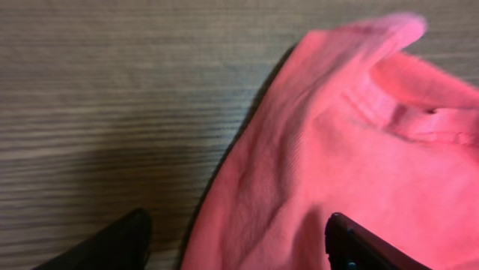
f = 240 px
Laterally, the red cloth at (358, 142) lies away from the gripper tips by 5.6 centimetres right.
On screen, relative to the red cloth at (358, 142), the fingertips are lower.
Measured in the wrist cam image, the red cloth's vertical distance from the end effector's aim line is 1.9 centimetres up.
